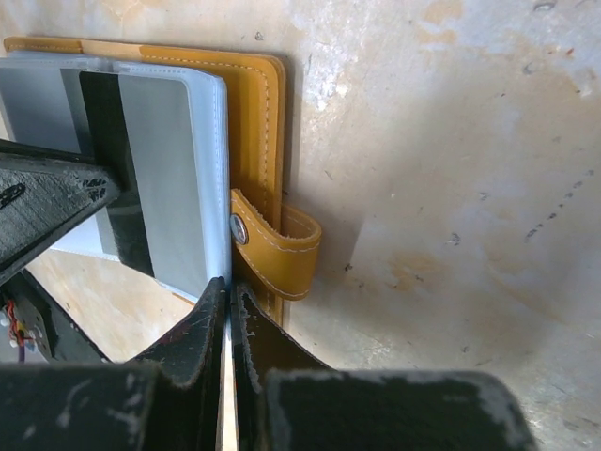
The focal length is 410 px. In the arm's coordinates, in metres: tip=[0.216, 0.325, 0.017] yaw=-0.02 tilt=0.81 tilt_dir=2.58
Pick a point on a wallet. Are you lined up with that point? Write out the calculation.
Wallet: pixel (275, 232)
Where the gripper would land, going straight down: (241, 277)
Error right in the picture ≈ 0.026 m
Error up in the picture ≈ 0.035 m
Picture right, in the arm's axes = (cos(yaw), sin(yaw)) = (cos(-0.02), sin(-0.02)) = (1.000, -0.020)
Picture up, in the arm's axes = (-sin(yaw), cos(yaw)) = (0.020, 1.000)
Move = error right × picture right + error up × picture up = 0.026 × (1.000, -0.020) + 0.035 × (0.020, 1.000) = (0.027, 0.034) m
Target = tip + move = (0.216, 0.325) + (0.027, 0.034) = (0.243, 0.359) m
Distance to move = √(0.027² + 0.034²) = 0.043 m
Lined up (within 0.02 m)? 0.043 ≥ 0.02, so no
